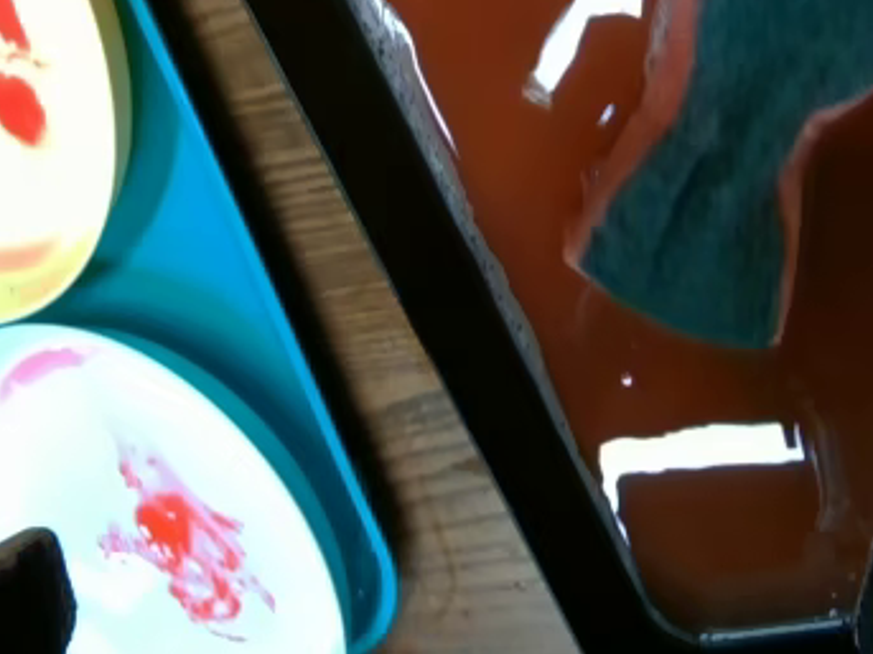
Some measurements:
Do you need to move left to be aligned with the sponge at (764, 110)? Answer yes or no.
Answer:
No.
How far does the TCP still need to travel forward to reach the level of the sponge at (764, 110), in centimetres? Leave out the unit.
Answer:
8.9
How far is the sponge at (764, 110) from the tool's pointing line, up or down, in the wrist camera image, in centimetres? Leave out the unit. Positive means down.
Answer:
-3.3
